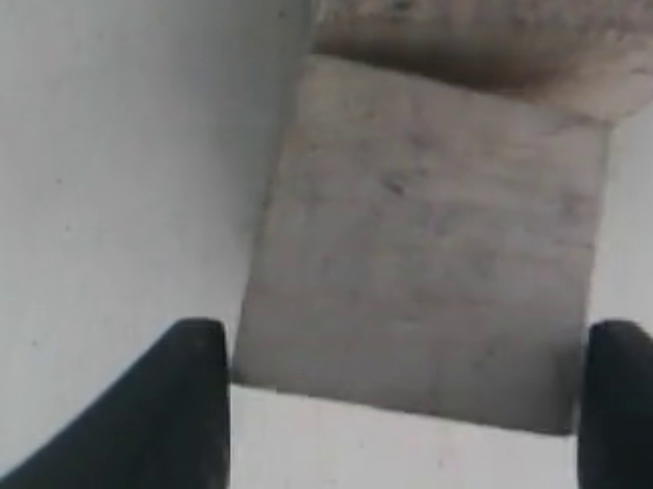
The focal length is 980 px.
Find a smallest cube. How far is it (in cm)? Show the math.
Location: (425, 279)
Opposite edges: (263, 218), (591, 271)
Apparent size = √((591 − 263)² + (271 − 218)²) = 332 px
Physical size ≈ 3.8 cm
Distance from the camera = focal length × physical size / apparent size = 980 × 3.8 / 332 = 11.2 cm
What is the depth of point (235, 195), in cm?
15.4
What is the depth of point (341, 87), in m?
0.114
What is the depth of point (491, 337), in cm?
11.0
